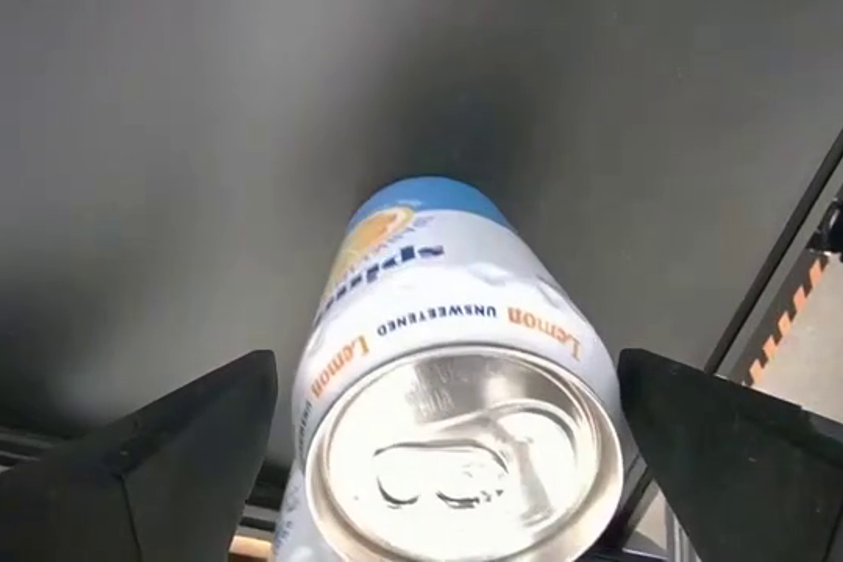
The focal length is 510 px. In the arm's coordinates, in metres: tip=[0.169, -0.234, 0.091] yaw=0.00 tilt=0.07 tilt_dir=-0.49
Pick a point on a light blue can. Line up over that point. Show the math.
Light blue can: pixel (433, 389)
Where the gripper would land: (446, 374)
Offset right in the picture ≈ -0.005 m
Offset up in the picture ≈ 0.010 m (measured parallel to the ground, though from here the point appears below the landing spot)
Picture right, in the arm's axes = (cos(yaw), sin(yaw)) = (cos(0.00), sin(0.00)) = (1.000, 0.000)
Picture up, in the arm's axes = (-sin(yaw), cos(yaw)) = (0.000, 1.000)
Move = offset right × picture right + offset up × picture up = -0.005 × (1.000, 0.000) + 0.010 × (0.000, 1.000) = (-0.005, 0.010) m
Goal = tip + move = (0.169, -0.234) + (-0.005, 0.010) = (0.164, -0.224) m
Length of the move = √((-0.005)² + 0.010²) = 0.011 m
Lined up before the move (within 0.02 m)? 0.011 < 0.02, so yes
